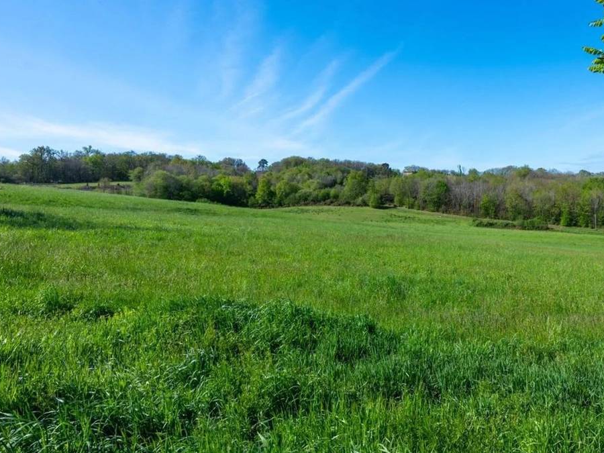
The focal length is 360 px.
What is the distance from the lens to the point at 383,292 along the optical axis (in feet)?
28.6

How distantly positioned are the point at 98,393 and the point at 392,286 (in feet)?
24.7

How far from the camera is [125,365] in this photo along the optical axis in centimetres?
347

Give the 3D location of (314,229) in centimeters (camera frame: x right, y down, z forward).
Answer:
(97, 31, 3206)

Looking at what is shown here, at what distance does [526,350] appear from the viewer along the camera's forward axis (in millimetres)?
5323

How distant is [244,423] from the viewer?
9.38 feet

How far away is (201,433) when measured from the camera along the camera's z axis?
2.64 m

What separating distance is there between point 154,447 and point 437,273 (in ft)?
37.6

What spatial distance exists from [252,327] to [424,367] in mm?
2097

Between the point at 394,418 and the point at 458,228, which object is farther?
the point at 458,228

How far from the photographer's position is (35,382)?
9.28 feet

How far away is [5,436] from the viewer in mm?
2242

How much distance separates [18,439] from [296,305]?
4.28m

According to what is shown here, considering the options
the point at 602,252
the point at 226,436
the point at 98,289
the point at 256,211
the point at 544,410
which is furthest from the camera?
the point at 256,211

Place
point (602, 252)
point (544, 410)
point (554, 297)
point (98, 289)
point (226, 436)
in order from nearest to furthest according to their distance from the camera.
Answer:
point (226, 436), point (544, 410), point (98, 289), point (554, 297), point (602, 252)

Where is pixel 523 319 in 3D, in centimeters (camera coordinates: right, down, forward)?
(409, 174, 723)

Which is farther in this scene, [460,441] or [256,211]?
[256,211]

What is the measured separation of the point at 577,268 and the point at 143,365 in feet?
62.0

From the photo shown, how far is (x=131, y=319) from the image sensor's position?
4.65m

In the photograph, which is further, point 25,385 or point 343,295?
point 343,295

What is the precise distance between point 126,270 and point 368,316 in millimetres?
5648

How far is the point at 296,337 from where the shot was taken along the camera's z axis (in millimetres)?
4732

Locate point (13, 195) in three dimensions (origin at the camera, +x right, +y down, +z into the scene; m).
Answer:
(-31.22, -3.33, 36.04)
